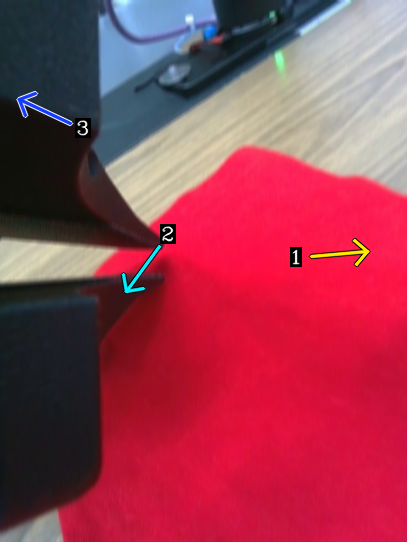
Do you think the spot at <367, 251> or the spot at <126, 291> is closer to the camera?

The spot at <126, 291>

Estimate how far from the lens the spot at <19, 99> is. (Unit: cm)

3.1cm

